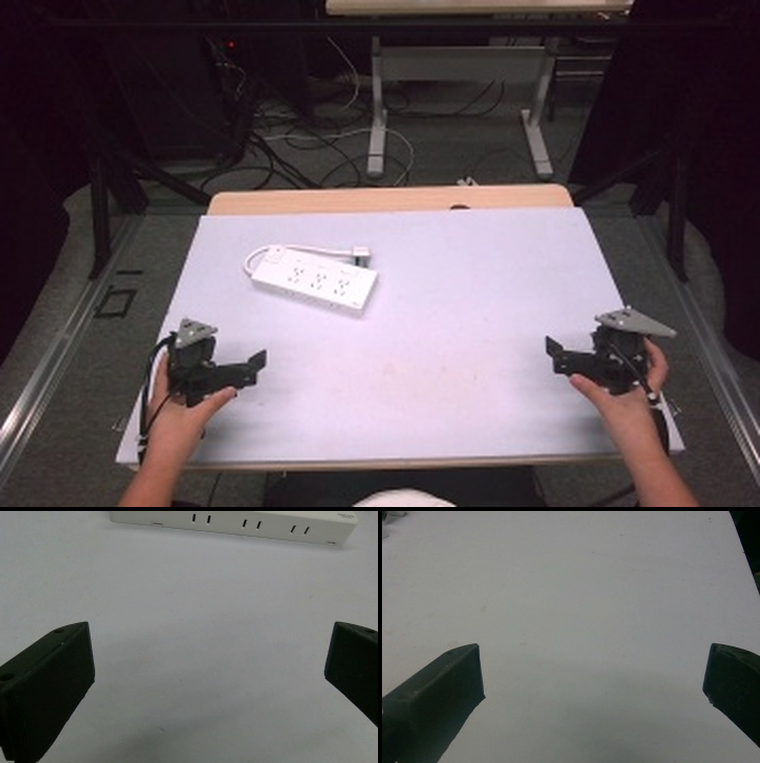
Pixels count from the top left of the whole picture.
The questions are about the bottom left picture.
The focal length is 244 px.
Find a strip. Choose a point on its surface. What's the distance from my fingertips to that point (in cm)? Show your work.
Where the fingertips would meet: pixel (215, 632), depth ≈ 11.2 cm
Strip: pixel (236, 516), depth ≈ 20.2 cm
Forward = object depth - fingertip depth = 20.2 - 11.2 = 9.0 cm
Right of the fingertips ≈ 2.6 cm
Down from the fingertips ≈ -9.6 cm
Distance = √(forward² + right² + down²) = √(9.0² + 2.6² + (-9.6)²) = 13.4 cm
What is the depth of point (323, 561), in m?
0.211
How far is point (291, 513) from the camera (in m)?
0.202
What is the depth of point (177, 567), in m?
0.186
